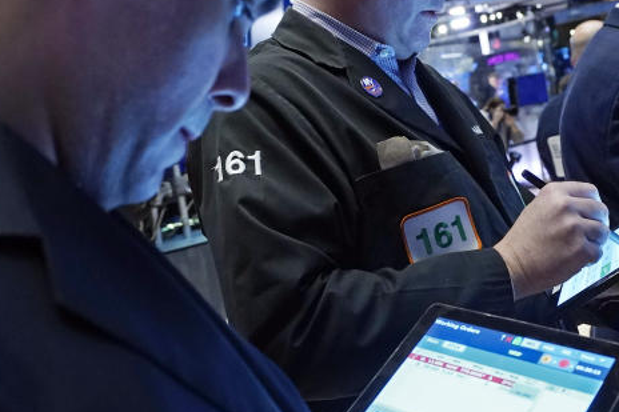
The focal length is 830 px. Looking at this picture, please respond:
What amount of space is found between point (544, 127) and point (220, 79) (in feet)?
10.0

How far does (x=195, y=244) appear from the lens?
3932 mm

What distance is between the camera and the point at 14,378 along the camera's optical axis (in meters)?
0.47

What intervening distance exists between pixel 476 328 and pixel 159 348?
0.57 metres

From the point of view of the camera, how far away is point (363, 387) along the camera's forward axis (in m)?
1.25

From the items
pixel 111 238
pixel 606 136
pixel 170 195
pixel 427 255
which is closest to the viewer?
pixel 111 238

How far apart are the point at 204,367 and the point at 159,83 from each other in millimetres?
223

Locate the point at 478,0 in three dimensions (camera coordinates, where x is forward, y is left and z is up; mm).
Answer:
(10459, -2174, 2646)

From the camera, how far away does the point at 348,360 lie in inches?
46.8

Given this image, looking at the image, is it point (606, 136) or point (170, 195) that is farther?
point (170, 195)

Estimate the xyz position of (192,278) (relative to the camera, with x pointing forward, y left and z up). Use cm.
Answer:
(391, 53, -33)

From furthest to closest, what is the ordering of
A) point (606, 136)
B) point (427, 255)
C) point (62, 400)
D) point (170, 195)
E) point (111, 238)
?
point (170, 195)
point (606, 136)
point (427, 255)
point (111, 238)
point (62, 400)

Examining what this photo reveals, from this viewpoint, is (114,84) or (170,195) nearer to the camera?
(114,84)

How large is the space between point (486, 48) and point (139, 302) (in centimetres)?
1322

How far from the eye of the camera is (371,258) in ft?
4.25

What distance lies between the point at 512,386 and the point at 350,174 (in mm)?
475

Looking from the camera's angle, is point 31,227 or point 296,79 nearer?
point 31,227

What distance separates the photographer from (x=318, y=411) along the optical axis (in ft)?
4.57

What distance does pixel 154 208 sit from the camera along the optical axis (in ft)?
12.9

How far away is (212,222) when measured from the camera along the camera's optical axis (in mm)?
1288

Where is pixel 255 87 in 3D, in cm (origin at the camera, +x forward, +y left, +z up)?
(131, 8, 19)

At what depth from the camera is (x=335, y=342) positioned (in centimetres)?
118

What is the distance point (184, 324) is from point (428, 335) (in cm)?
52
